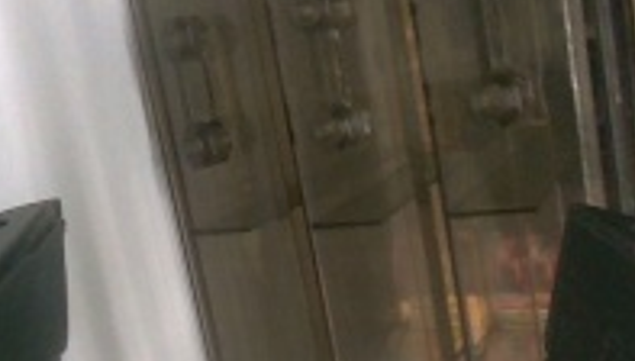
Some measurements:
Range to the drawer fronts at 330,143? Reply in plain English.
Seen from the camera, the drawer fronts at 330,143 lies at a depth of 15.9 centimeters.

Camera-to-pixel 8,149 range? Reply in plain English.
Seen from the camera, pixel 8,149 lies at a depth of 13.8 centimeters.

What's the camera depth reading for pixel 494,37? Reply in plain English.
The camera is separated from pixel 494,37 by 13.9 centimeters.

